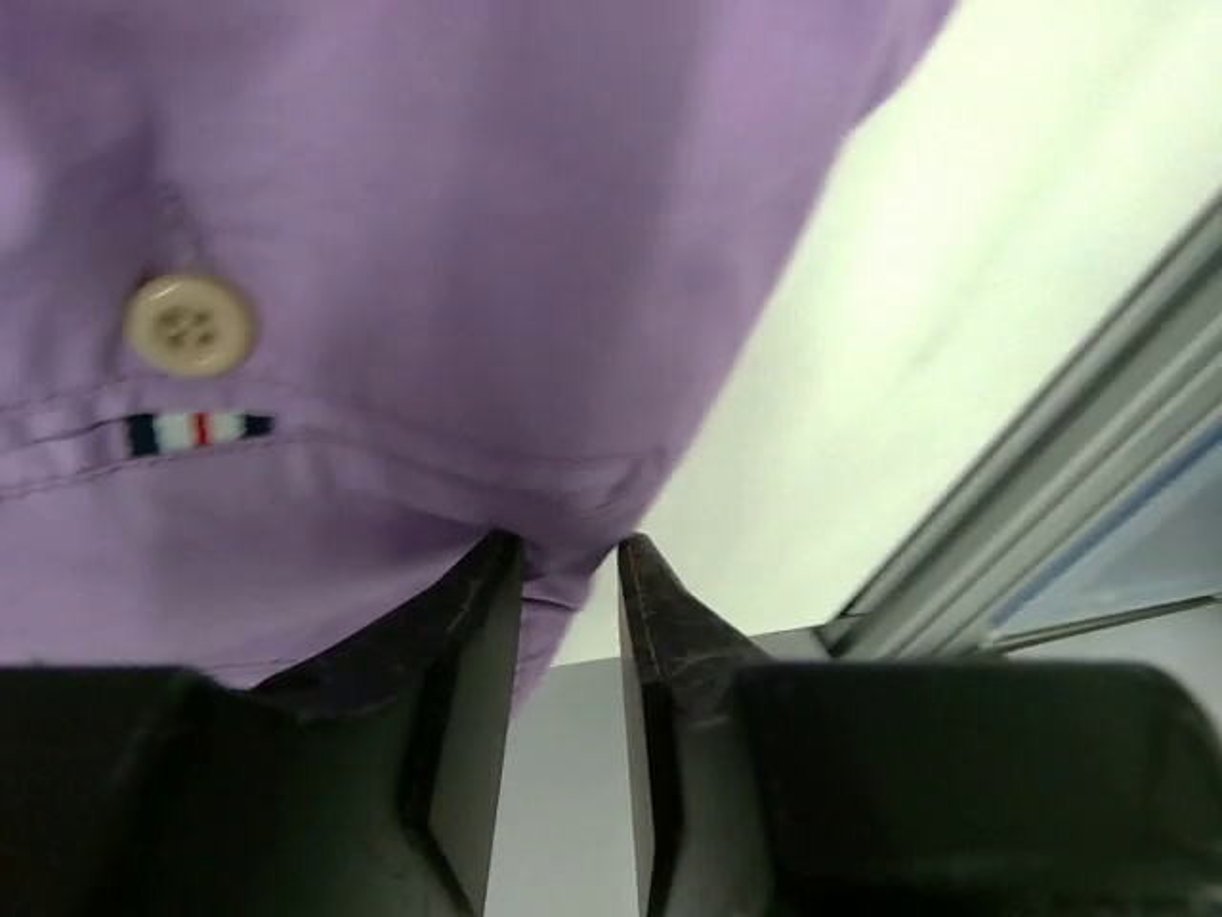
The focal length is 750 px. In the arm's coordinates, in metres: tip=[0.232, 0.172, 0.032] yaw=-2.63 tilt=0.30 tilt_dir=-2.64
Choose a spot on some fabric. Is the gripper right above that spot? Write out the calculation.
Fabric: at (506, 220)
Where the gripper would land: (566, 540)
Gap right in the image: about -0.002 m
Gap up in the image: about 0.065 m
Image right, in the arm's axes = (cos(yaw), sin(yaw)) = (cos(-2.63), sin(-2.63)) = (-0.872, -0.490)
Image up, in the arm's axes = (-sin(yaw), cos(yaw)) = (0.490, -0.872)
Move = gap right * image right + gap up * image up = -0.002 * (-0.872, -0.490) + 0.065 * (0.490, -0.872) = (0.034, -0.056) m
Target = tip + move = (0.232, 0.172) + (0.034, -0.056) = (0.266, 0.116) m
Distance to move = sqrt(0.034^2 + (-0.056)^2) = 0.066 m
Lined up (within 0.02 m)? 0.066 >= 0.02, so no
